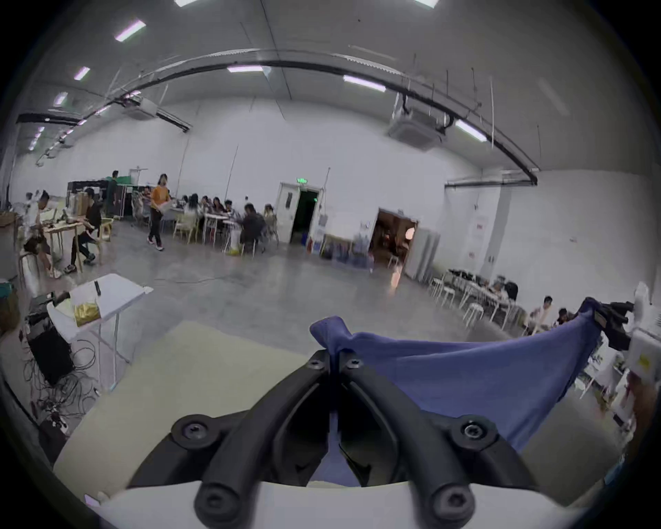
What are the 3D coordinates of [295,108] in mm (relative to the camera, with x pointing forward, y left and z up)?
(5358, 1235, 5487)

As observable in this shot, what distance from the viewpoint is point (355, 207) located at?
6440mm

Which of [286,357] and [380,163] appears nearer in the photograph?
[286,357]

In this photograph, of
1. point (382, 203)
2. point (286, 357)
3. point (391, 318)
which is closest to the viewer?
point (286, 357)

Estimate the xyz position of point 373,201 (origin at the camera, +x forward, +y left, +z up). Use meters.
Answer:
(6.429, -1.448, 2.178)

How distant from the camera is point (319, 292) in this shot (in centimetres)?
359.2

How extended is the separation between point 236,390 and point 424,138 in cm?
429.9

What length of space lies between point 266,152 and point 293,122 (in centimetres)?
141.2

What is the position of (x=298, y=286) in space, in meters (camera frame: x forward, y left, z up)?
(3.647, 0.608, -0.398)

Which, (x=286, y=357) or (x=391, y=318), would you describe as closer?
(x=286, y=357)

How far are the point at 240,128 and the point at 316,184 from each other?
11.702 ft

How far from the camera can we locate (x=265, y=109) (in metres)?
5.279

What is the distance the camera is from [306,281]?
3.968 meters

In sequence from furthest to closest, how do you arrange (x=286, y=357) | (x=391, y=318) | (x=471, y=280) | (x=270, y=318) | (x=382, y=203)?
(x=382, y=203) > (x=471, y=280) > (x=391, y=318) > (x=270, y=318) > (x=286, y=357)

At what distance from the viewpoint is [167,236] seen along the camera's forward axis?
4.291m

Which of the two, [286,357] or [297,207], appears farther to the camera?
[297,207]

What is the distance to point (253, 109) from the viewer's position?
522.9cm

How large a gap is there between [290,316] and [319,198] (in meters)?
4.733

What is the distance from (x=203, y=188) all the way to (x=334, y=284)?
5.917 m

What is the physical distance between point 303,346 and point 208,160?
23.759 feet

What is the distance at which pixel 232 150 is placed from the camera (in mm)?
5611

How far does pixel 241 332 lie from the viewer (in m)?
1.893

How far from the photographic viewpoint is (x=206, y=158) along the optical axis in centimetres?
555.9
